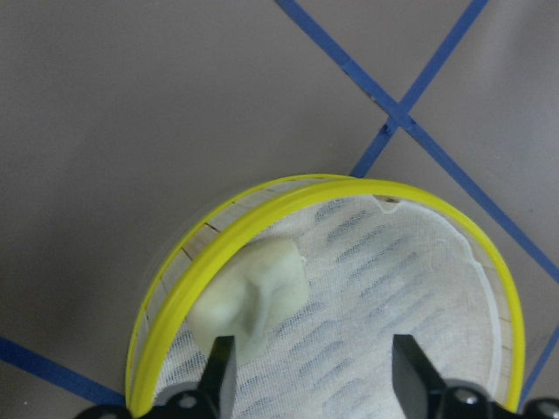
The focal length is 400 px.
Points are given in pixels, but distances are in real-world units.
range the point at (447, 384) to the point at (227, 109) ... 17.1 cm
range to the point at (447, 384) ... 12.1 cm
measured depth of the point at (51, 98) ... 19.5 cm
